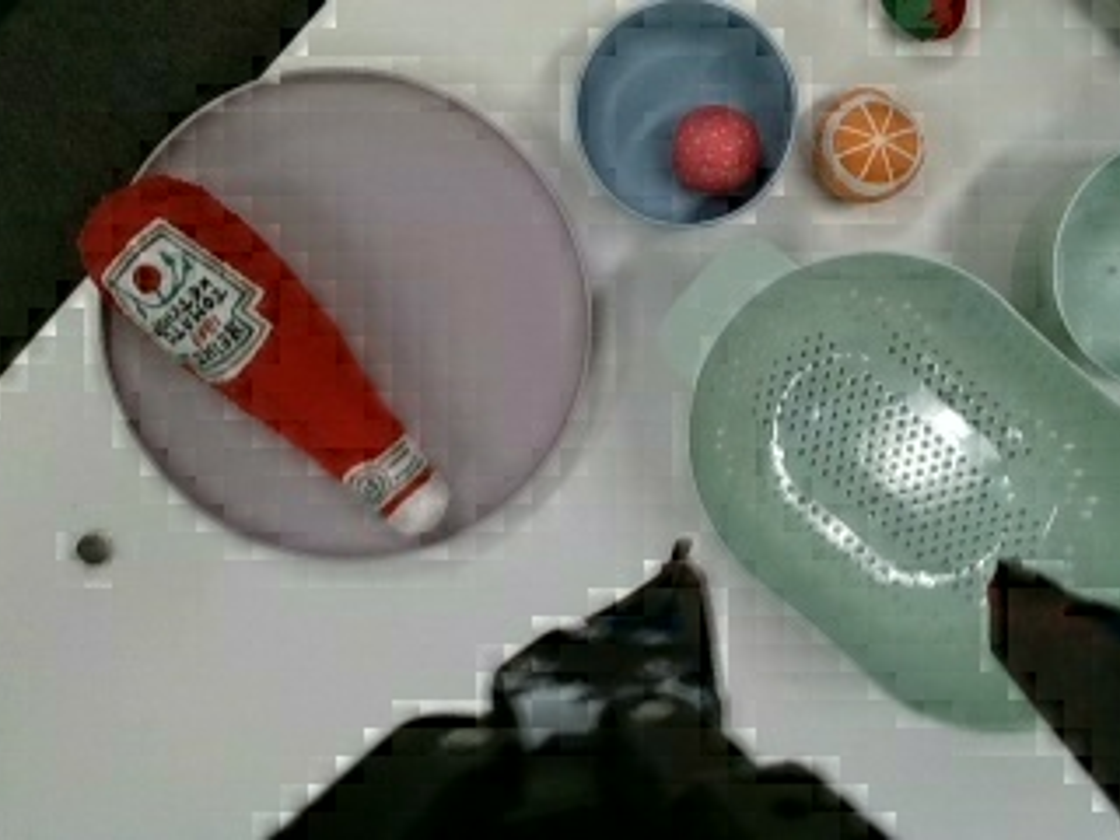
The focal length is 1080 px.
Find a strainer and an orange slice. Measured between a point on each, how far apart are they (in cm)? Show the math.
Strainer: at (939, 474), depth ≈ 55.5 cm
Orange slice: at (866, 145), depth ≈ 55.4 cm
Gap in the image plane ≈ 17.3 cm
Depth gap = 55.5 - 55.4 = 0.1 cm
Distance = √(gap in the image plane² + depth gap²) = √(17.3² + 0.1²) = 17.3 cm
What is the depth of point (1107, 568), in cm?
52.2
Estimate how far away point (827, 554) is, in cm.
55.0
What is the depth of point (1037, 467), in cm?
54.0
